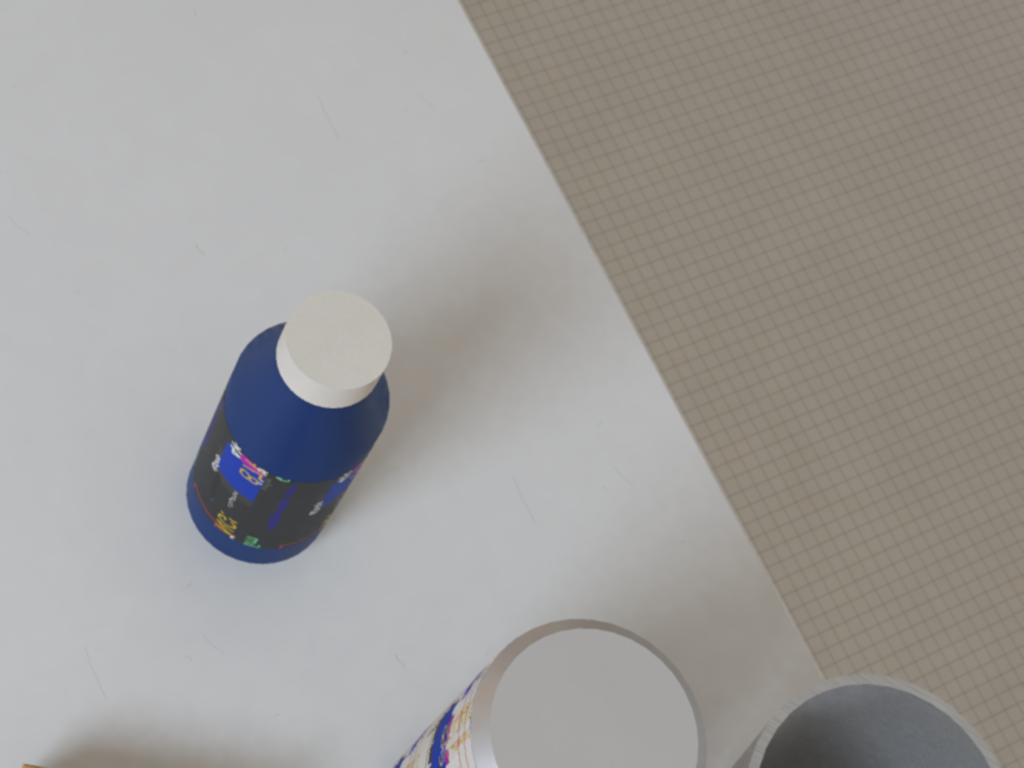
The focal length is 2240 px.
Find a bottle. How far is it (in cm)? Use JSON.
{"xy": [292, 429], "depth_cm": 63.2}
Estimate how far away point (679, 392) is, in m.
1.71
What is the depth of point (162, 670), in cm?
69.2
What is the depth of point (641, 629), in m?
0.74
